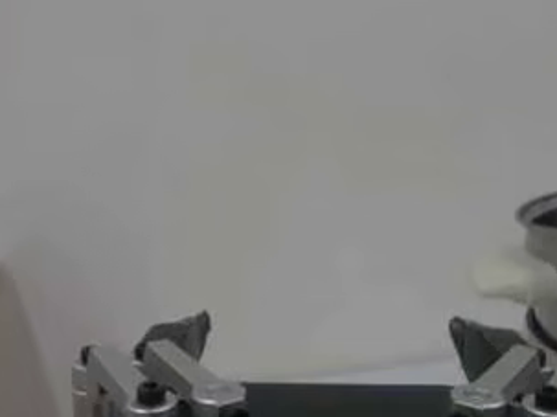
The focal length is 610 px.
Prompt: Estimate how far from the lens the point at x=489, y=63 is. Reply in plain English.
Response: The point at x=489, y=63 is at a depth of 28 inches.

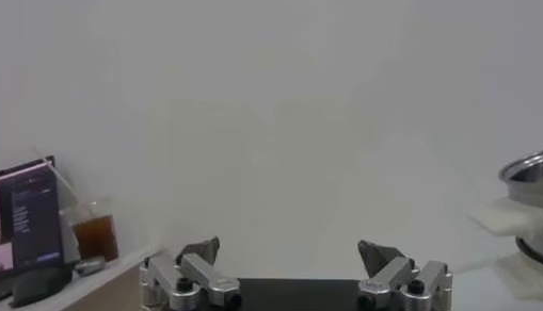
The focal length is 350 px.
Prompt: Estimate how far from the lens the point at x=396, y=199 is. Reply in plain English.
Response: The point at x=396, y=199 is at a depth of 27 inches.

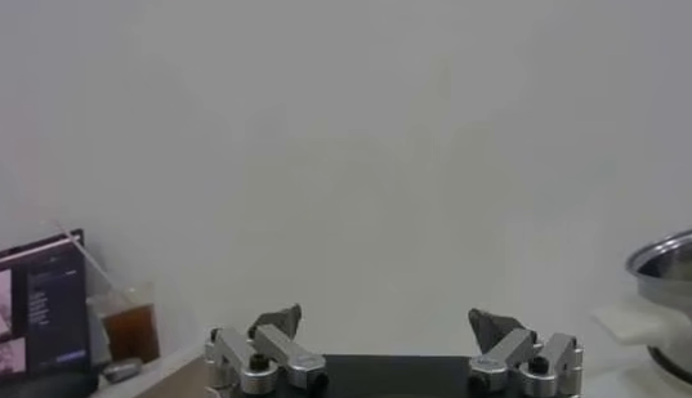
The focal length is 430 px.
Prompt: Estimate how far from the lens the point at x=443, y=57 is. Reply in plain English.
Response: The point at x=443, y=57 is at a depth of 28 inches.

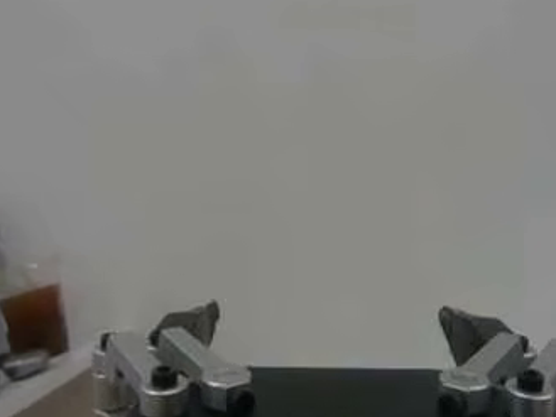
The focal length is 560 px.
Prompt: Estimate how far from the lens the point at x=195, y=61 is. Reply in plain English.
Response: The point at x=195, y=61 is at a depth of 31 inches.

